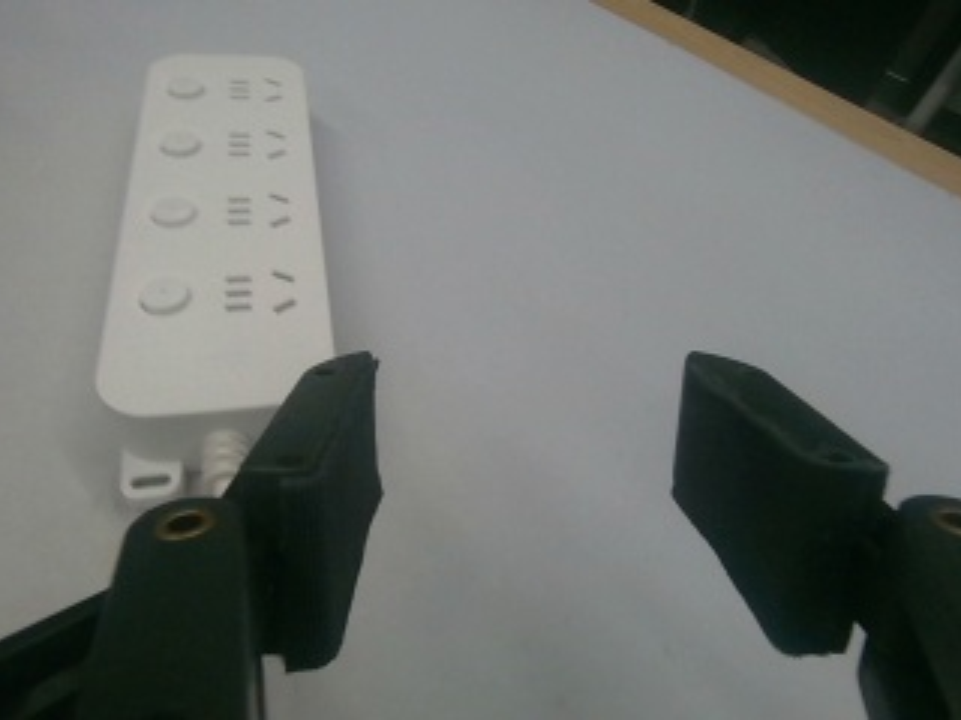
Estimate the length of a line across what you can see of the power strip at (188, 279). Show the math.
Physical size ≈ 6.6 cm
Edge pixels: (112, 279), (322, 279)
Size in pixels = 322 − 112 = 210 px
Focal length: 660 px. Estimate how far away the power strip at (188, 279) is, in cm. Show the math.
Depth = focal length × physical size ÷ size in pixels = 660 × 6.6 ÷ 210 = 20.7 cm
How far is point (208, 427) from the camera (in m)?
0.185
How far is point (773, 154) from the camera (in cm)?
38.4
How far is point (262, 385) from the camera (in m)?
0.189
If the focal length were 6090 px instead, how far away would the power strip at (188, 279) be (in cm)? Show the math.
Depth = focal length × physical size ÷ size in pixels = 6090 × 6.6 ÷ 210 = 191.4 cm
